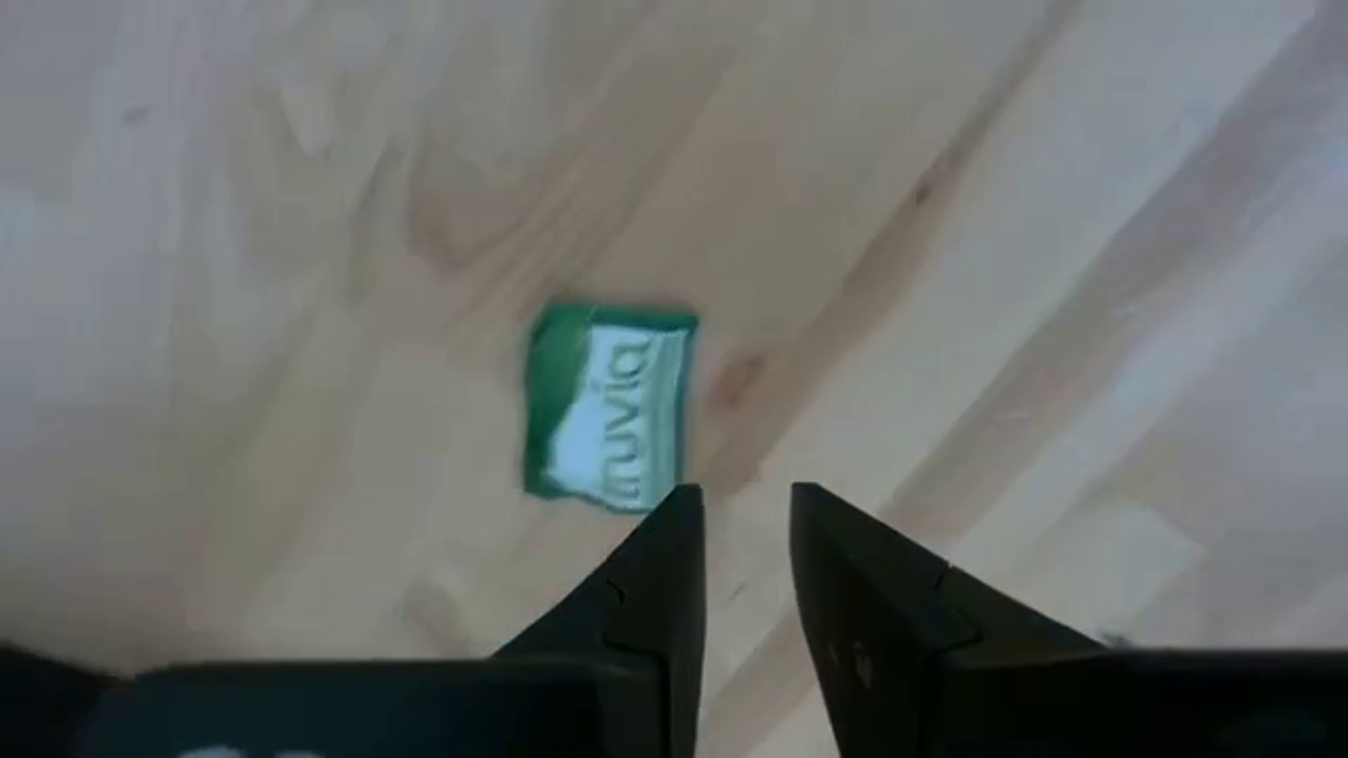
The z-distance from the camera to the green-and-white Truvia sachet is 155 millimeters.
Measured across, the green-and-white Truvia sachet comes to 36 millimeters.
